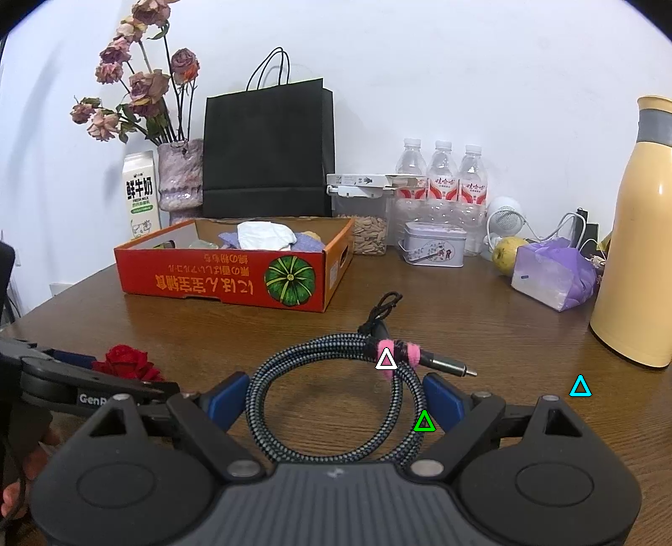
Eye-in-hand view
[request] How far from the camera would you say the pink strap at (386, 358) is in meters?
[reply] ~0.15 metres
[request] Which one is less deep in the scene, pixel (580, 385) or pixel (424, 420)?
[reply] pixel (424, 420)
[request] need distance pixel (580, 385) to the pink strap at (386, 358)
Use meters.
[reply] ~0.22 metres
